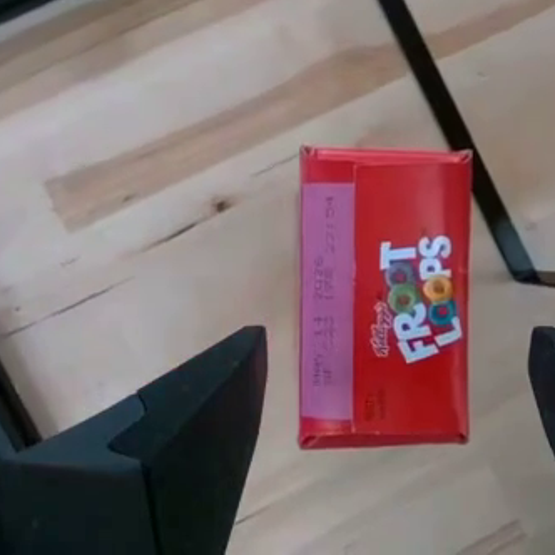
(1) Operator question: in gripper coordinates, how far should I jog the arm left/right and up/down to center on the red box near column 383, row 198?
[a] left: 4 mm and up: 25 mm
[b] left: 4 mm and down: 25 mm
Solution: a
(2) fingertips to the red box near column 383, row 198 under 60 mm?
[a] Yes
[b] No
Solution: a
